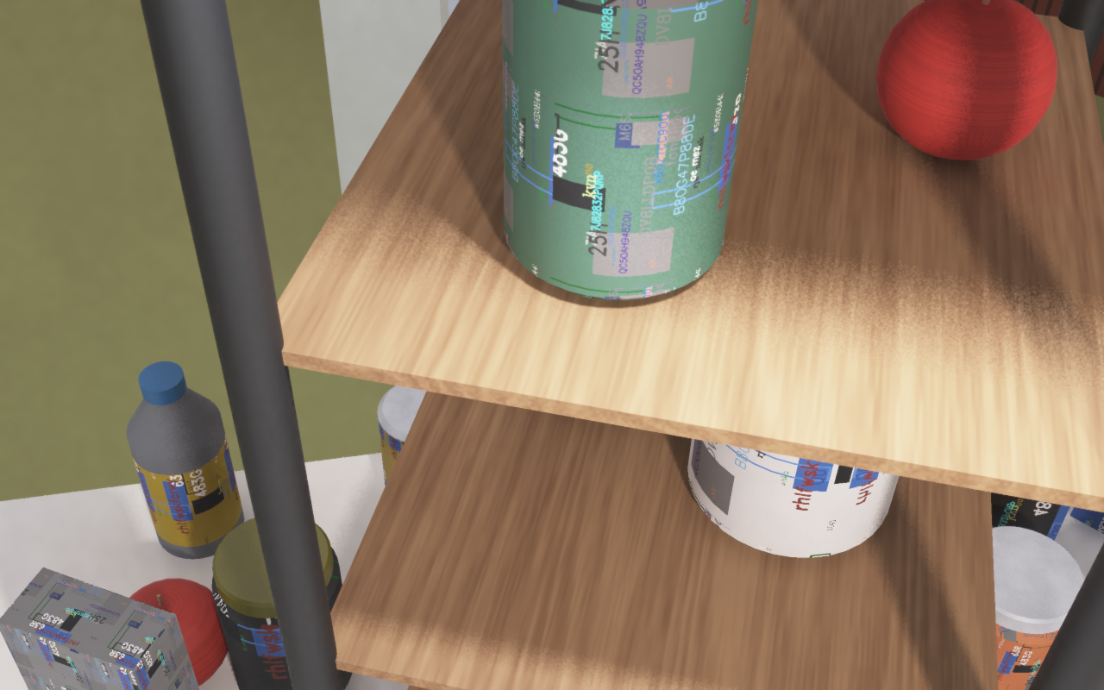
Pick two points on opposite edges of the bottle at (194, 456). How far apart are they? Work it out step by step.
Real span ≈ 6.3 cm
Endpoints: (137, 470), (228, 448)
Span in the image = sqrt((228 - 137)^2 + (470 - 448)^2) = 94 px
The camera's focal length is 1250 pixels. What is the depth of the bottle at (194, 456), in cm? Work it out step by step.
Depth = focal length * real span / span in the image = 1250 * 6.3 / 94 = 83.8 cm
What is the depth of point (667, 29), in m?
0.324
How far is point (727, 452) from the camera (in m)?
0.502
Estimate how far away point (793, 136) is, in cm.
46.5
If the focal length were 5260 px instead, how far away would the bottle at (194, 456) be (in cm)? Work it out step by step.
Depth = focal length * real span / span in the image = 5260 * 6.3 / 94 = 352.5 cm
